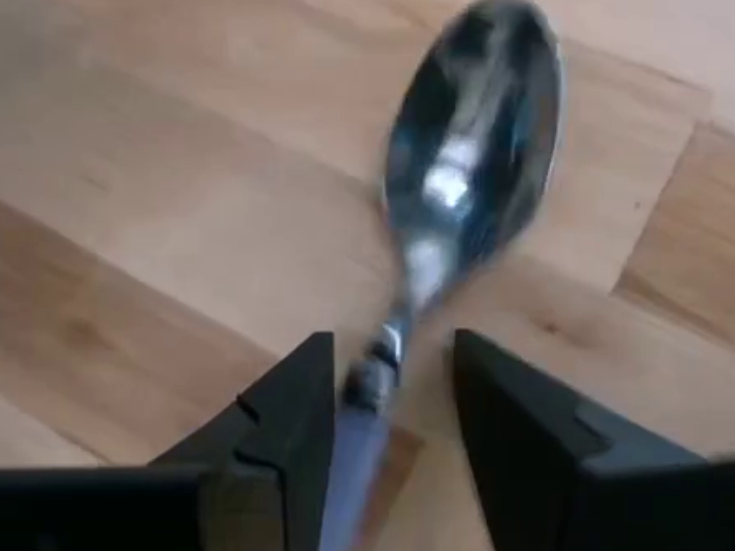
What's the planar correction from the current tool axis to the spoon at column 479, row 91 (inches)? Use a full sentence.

The sideways and vertical offset from the gripper's axis to the spoon at column 479, row 91 is 0.6 inches to the right and 2.0 inches up.

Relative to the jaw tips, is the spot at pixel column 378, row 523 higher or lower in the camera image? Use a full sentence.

The spot at pixel column 378, row 523 is lower in the camera image.

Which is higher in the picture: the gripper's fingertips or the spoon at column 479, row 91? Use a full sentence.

In the picture, the spoon at column 479, row 91 appears higher than the gripper's fingertips.

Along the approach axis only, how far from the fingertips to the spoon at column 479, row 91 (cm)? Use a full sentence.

The along-axis distance from the fingertips to the spoon at column 479, row 91 works out to 1.5 centimeters.

